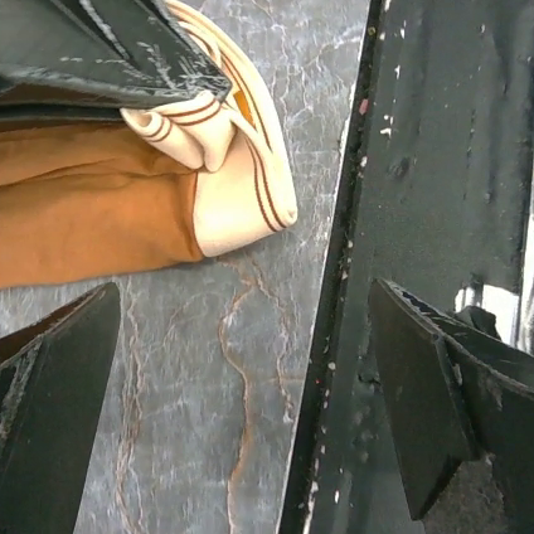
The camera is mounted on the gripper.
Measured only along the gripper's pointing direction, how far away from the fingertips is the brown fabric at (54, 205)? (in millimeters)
46 mm.

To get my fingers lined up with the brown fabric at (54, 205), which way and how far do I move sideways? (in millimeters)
72 mm to the left.

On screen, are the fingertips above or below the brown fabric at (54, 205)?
Below.

